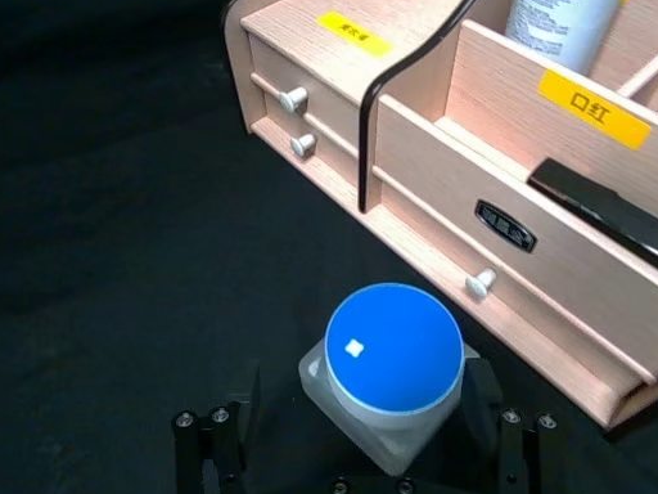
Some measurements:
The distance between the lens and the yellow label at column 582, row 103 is 22 cm.
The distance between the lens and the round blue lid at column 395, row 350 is 20 cm.
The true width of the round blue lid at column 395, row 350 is 5 cm.
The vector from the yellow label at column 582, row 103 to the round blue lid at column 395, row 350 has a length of 13 cm.
